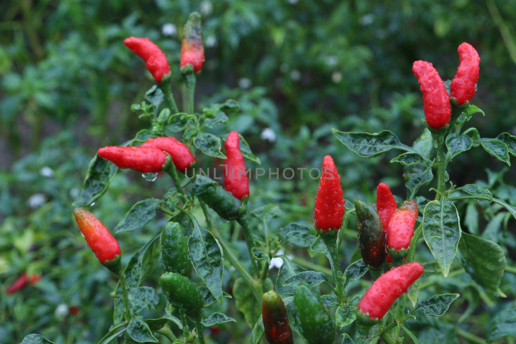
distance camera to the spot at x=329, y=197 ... 281 mm.
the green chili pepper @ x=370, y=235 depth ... 274 mm.
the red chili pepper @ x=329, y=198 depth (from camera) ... 282 mm.
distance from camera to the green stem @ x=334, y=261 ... 291 mm.
